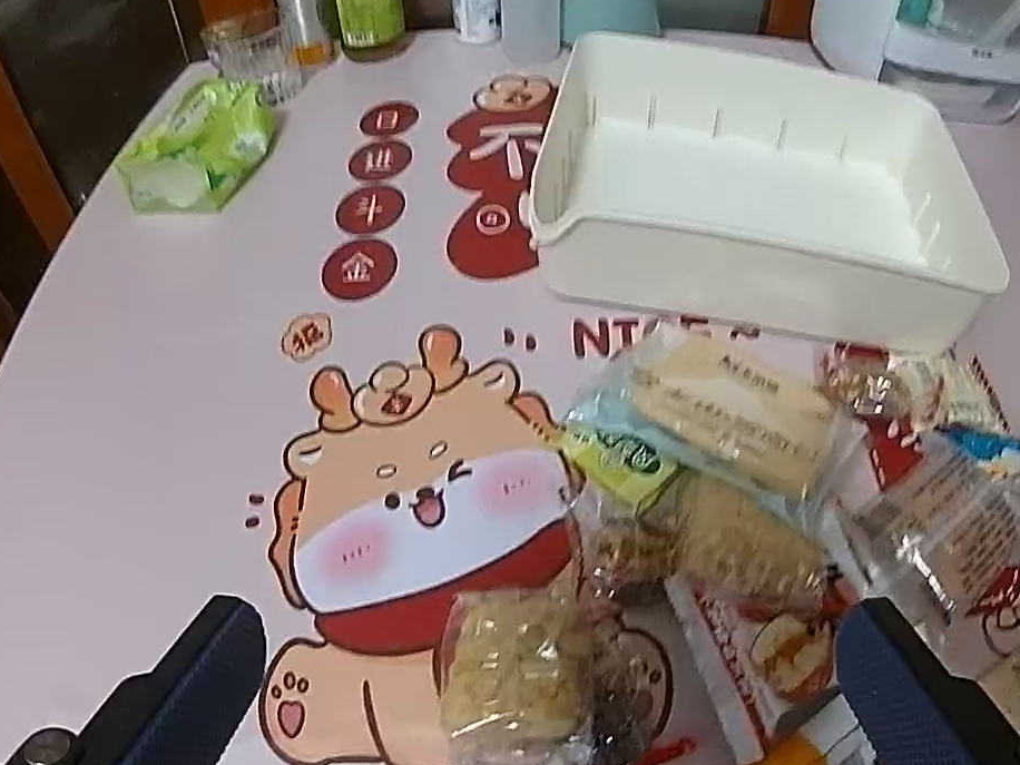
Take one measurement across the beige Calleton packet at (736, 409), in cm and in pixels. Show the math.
Physical size ≈ 11.1 cm
Opposite edges: (640, 362), (827, 455)
Apparent size = √((827 - 640)² + (455 - 362)²) = 209 px
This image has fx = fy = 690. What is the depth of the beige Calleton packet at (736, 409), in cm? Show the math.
Distance from the camera = focal length · physical size / apparent size = 690 · 11.1 / 209 = 36.6 cm
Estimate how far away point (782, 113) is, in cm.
52.1
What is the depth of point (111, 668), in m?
0.301
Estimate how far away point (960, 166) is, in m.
0.419
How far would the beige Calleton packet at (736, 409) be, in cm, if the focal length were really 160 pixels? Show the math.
Distance from the camera = focal length · physical size / apparent size = 160 · 11.1 / 209 = 8.5 cm
